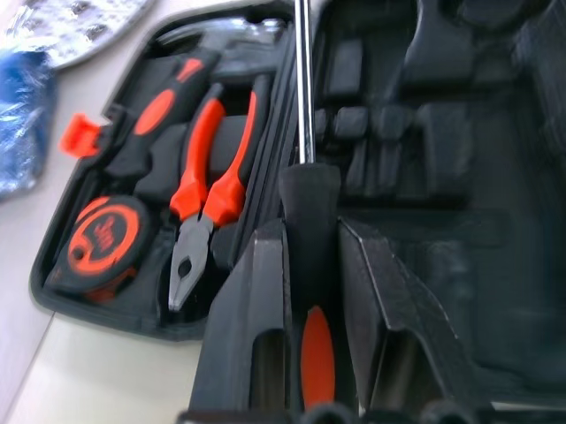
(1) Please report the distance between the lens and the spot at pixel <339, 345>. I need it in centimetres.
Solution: I'd say 9.0 centimetres.
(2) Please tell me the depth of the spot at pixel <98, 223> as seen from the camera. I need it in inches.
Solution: Roughly 7.9 inches from the viewpoint.
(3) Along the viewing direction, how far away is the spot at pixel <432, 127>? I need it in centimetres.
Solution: That's 16.0 centimetres.
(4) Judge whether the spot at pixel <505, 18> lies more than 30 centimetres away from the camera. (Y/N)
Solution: N.
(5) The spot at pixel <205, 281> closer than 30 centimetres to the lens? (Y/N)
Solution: Y.
